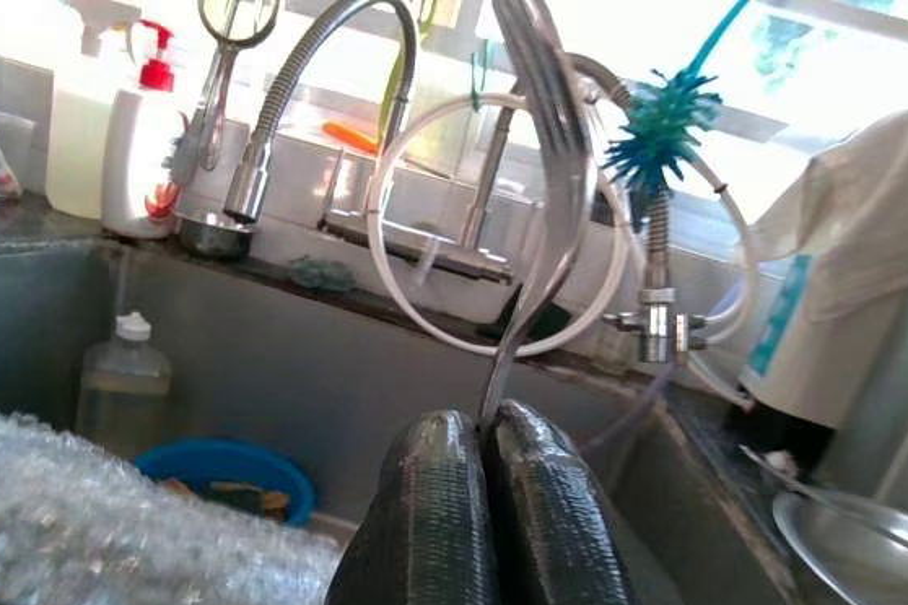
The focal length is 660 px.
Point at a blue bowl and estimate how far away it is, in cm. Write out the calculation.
Position in the image: (256, 462)
Opposite edges: (160, 447), (314, 499)
Size in pixels = √((314 − 160)² + (499 − 447)²) = 163 px
True size ≈ 15.2 cm
Depth = focal length × true size ÷ size in pixels = 660 × 15.2 ÷ 163 = 61.5 cm
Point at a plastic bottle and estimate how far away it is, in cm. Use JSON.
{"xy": [126, 378], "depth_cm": 58.5}
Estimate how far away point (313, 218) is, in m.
0.626
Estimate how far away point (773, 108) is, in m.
0.572
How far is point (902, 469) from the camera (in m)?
0.348
